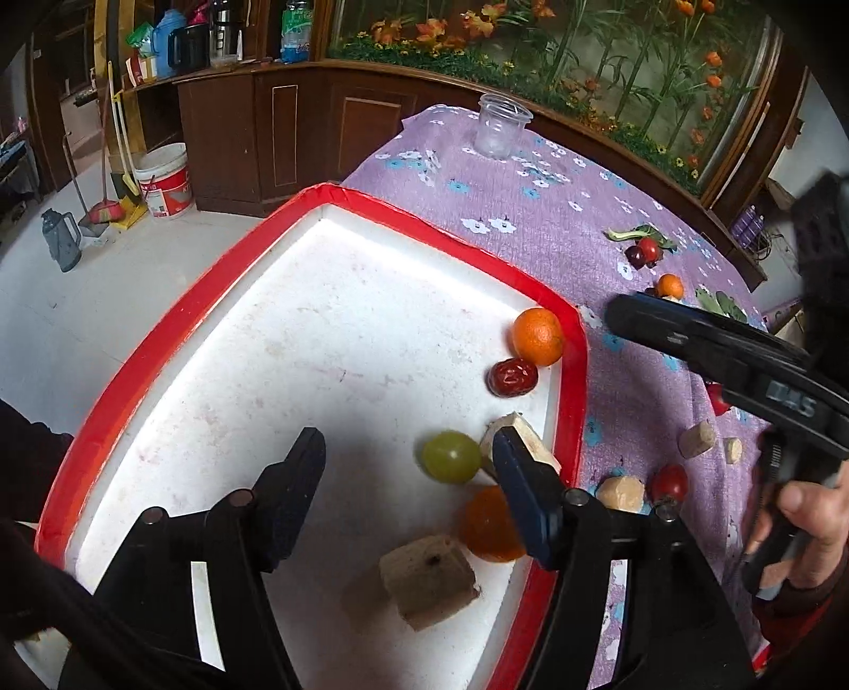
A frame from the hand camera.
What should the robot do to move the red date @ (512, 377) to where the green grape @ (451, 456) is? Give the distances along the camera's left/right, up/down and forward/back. 3.6 cm left / 3.1 cm down / 3.3 cm back.
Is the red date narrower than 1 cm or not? No.
